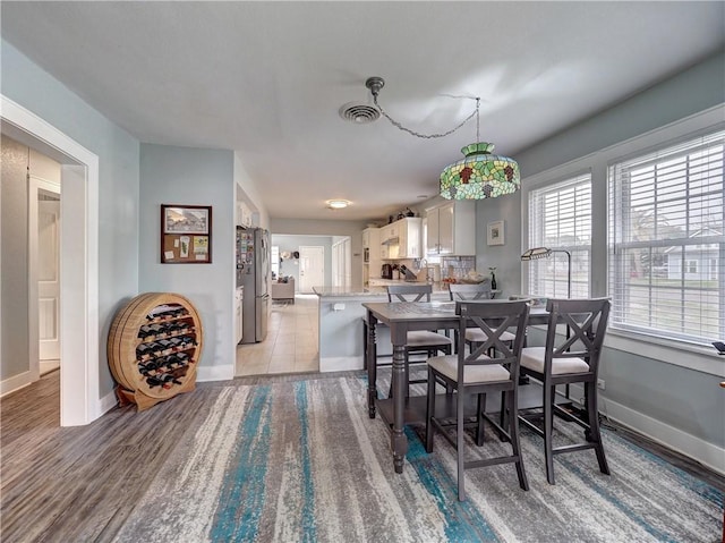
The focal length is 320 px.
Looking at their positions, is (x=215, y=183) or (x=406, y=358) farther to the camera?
(x=215, y=183)

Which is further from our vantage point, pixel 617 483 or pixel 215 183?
pixel 215 183

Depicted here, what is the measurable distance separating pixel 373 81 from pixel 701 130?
6.73 feet

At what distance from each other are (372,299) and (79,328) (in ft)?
8.79

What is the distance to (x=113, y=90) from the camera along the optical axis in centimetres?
226

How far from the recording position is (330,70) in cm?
200

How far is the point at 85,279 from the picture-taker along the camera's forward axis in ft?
8.06

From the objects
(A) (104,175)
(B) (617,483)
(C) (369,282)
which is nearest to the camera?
(B) (617,483)

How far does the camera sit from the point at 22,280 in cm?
321

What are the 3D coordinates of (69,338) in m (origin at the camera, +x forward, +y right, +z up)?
(2.46, -2.25, -0.51)

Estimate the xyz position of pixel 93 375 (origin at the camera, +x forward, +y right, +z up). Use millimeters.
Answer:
(2535, -2137, -828)

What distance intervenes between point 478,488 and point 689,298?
1.81 metres

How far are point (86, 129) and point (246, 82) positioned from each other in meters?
1.38

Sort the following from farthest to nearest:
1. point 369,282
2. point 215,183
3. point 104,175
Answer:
point 369,282 > point 215,183 > point 104,175

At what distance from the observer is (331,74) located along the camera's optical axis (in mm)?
2039

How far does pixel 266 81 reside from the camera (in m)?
2.13

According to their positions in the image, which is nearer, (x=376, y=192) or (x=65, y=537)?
(x=65, y=537)

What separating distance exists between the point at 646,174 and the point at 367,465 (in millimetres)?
2805

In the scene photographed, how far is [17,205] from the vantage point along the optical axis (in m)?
3.17

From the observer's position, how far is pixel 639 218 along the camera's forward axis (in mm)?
2367

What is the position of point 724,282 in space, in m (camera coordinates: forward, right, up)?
(1.89, 2.14, -0.07)

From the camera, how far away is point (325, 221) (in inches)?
334

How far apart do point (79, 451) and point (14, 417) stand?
1017mm
